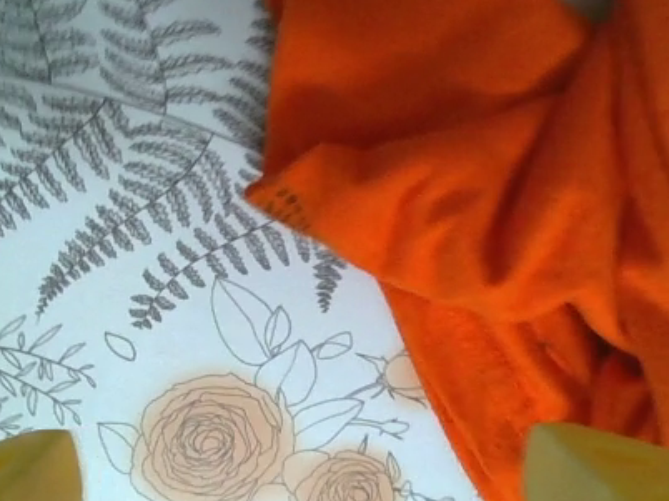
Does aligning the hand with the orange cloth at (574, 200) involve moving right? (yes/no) Yes.
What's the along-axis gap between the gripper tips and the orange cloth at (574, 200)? 6 centimeters.
